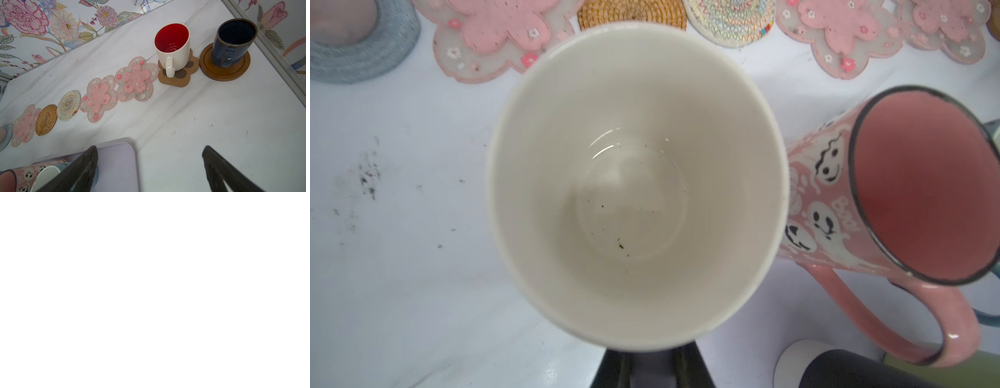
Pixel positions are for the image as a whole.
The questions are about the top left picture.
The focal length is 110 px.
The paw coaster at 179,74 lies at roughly 298 mm from the camera.
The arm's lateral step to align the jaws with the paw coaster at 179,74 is 87 mm to the right.
